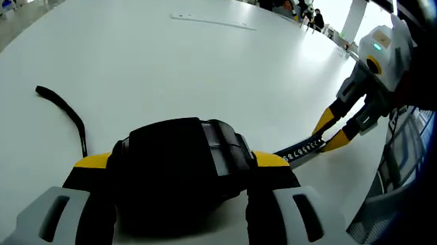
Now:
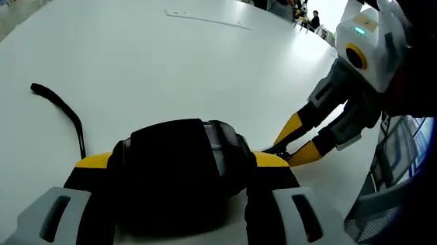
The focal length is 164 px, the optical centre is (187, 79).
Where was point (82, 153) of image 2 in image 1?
[84, 155]
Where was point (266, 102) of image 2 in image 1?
[272, 104]
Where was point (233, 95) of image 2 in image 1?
[238, 97]
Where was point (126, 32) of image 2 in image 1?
[130, 35]
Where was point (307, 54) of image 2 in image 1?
[314, 55]
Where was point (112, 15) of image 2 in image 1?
[117, 18]
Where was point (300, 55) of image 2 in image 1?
[307, 55]
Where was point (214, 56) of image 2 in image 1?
[219, 57]
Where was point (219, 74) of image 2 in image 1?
[224, 75]
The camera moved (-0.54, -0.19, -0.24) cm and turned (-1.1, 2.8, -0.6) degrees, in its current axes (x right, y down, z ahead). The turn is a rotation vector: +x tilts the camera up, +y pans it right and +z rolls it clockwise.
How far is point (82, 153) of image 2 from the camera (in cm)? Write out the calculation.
Match in image 1: (84, 155)
Lens distortion: too large to triangulate
Depth by eye: about 11.4 cm
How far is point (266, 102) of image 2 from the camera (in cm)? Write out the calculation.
Match in image 1: (272, 104)
Lens distortion: too large to triangulate
Depth by eye: about 24.1 cm
